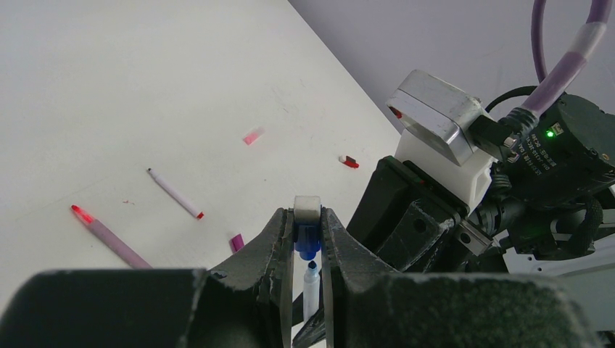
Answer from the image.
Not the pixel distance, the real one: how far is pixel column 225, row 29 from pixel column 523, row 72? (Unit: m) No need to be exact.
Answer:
about 0.61 m
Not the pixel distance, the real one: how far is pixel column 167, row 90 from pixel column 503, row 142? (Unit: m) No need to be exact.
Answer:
about 0.44 m
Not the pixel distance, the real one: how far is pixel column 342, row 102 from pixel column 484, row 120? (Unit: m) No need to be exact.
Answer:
about 0.58 m
